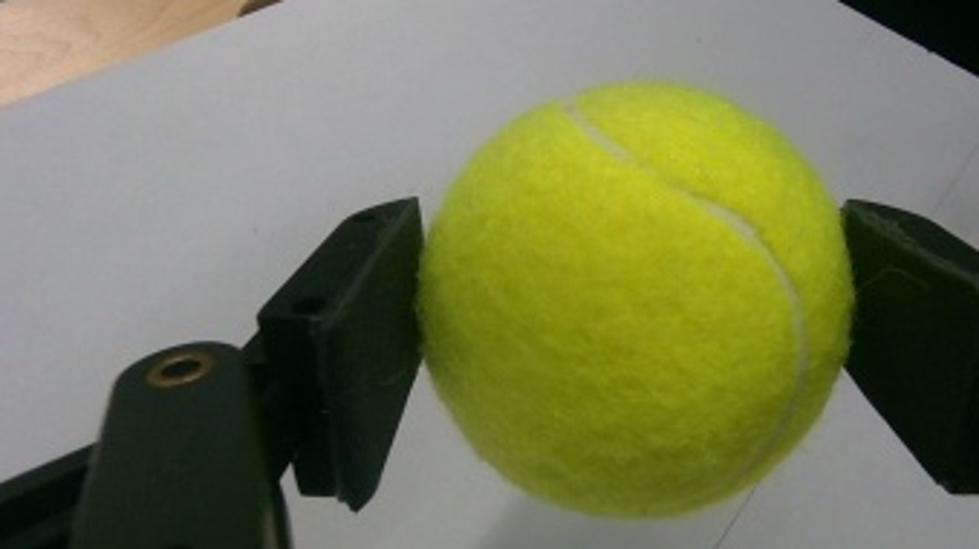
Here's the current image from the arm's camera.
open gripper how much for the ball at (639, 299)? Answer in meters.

0.07 m

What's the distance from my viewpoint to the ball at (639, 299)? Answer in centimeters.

8 cm

